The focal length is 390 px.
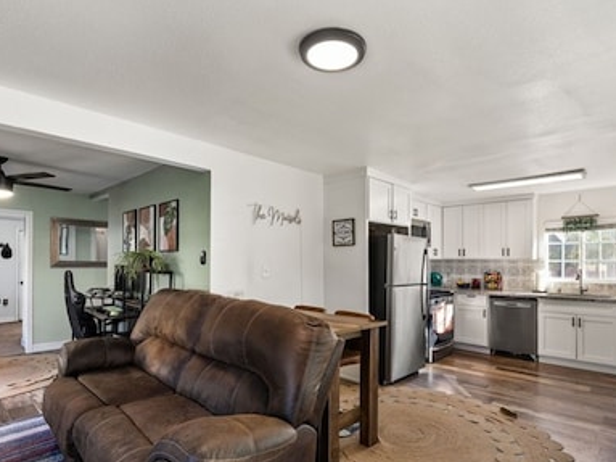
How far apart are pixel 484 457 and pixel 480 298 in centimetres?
332

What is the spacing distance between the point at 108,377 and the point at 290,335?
1.49 meters

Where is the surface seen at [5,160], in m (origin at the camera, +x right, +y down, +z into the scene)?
(-3.05, -0.70, 3.95)

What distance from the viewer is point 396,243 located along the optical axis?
14.0 feet

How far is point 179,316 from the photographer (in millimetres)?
2707

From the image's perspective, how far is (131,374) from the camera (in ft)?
8.68

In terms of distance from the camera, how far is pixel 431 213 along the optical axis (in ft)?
20.0

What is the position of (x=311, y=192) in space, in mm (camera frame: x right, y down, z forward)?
(34, -438, 4645)

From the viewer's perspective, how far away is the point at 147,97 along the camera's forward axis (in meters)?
2.56

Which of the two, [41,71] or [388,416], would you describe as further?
[388,416]

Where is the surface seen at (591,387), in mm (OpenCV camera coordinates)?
(2964, 1650, 4038)

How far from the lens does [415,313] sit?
4.51 m

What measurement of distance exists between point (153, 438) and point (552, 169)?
455cm

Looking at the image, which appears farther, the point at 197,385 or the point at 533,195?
the point at 533,195

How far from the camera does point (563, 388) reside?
3976 millimetres

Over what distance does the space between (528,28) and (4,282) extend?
9.93 meters

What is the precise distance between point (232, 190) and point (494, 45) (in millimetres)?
2502

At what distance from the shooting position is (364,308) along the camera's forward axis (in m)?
4.24

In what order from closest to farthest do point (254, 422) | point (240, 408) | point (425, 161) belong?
point (254, 422)
point (240, 408)
point (425, 161)

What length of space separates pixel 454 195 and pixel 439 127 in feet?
9.78

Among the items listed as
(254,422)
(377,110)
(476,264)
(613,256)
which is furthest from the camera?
(476,264)

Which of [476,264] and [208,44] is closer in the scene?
[208,44]

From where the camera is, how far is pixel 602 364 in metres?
4.60
